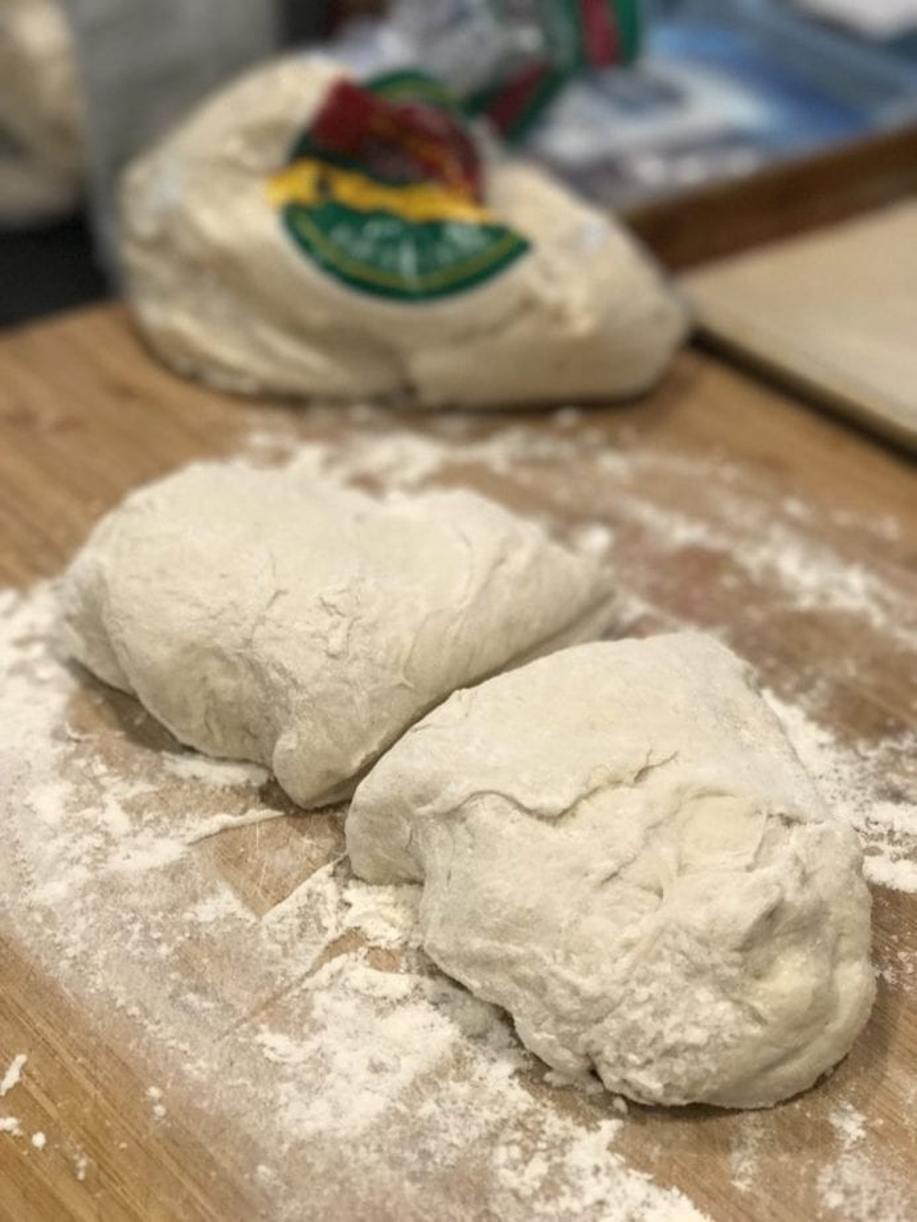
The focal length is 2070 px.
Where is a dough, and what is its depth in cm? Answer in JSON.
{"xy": [352, 333], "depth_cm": 80.1}
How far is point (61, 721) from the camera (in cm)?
67.5
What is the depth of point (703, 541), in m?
0.754
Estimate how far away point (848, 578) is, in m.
0.742
